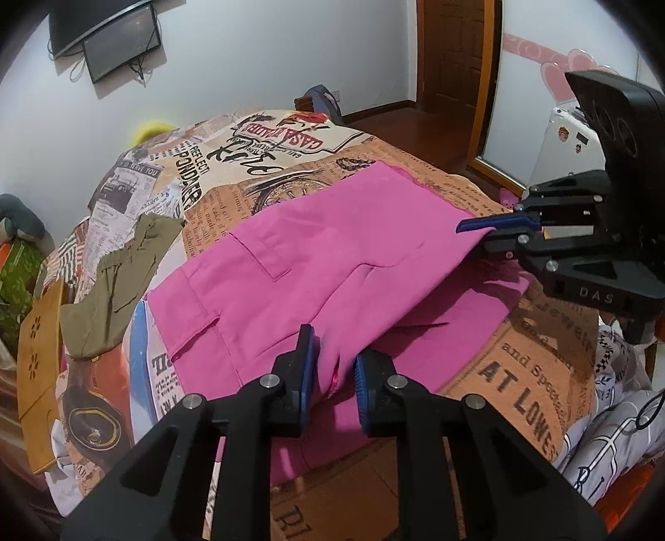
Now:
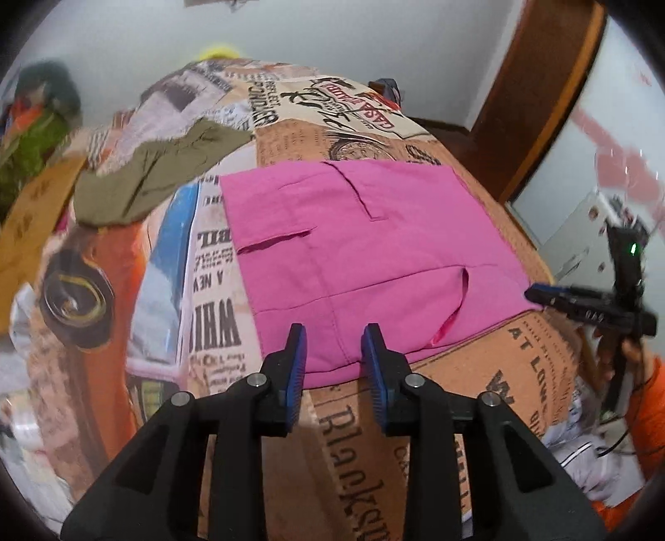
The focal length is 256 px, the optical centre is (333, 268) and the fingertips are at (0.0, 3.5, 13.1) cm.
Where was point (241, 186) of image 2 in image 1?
[162, 294]
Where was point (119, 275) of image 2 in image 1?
[121, 399]
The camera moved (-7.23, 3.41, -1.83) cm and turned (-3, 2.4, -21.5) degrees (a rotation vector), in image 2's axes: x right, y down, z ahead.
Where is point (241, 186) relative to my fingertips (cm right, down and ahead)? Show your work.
Match in image 1: (162, 294)
Lens distortion: too large to triangulate
Estimated depth ≈ 19.2 cm
Right of the camera ≈ -7.5 cm
Down from the camera ≈ -6.7 cm
From the fingertips = (right, down, depth) − fingertips = (-7.5, -6.7, 19.2) − (0.0, 3.5, 13.1) = (-7.5, -10.2, 6.1) cm
Between the fingers? no
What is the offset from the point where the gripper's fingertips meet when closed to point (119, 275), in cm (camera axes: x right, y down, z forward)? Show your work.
Match in image 1: (121, 399)
Lens distortion: too large to triangulate
Estimated depth ≈ 21.4 cm
Right of the camera ≈ -24.3 cm
Down from the camera ≈ 0.8 cm
From the fingertips = (right, down, depth) − fingertips = (-24.3, 0.8, 21.4) − (0.0, 3.5, 13.1) = (-24.3, -2.7, 8.3) cm
Between the fingers? no
